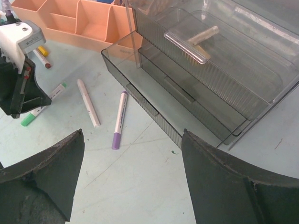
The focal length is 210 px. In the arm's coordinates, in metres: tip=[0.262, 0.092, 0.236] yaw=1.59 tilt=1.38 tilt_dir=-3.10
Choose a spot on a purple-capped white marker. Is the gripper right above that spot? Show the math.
Purple-capped white marker: at (119, 120)
Going straight down, the gripper lands at: (148, 183)
Gap right in the image ≈ -0.051 m
Gap up in the image ≈ 0.117 m
Image right, in the arm's axes = (cos(yaw), sin(yaw)) = (cos(1.59), sin(1.59)) = (-0.019, 1.000)
Image up, in the arm's axes = (-sin(yaw), cos(yaw)) = (-1.000, -0.019)
Move = gap right * image right + gap up * image up = -0.051 * (-0.019, 1.000) + 0.117 * (-1.000, -0.019) = (-0.116, -0.053) m
New position = tip + move = (0.262, 0.092) + (-0.116, -0.053) = (0.146, 0.039) m
Length of the move = sqrt((-0.116)^2 + (-0.053)^2) = 0.128 m
Lined up (within 0.02 m)? 0.128 >= 0.02, so no
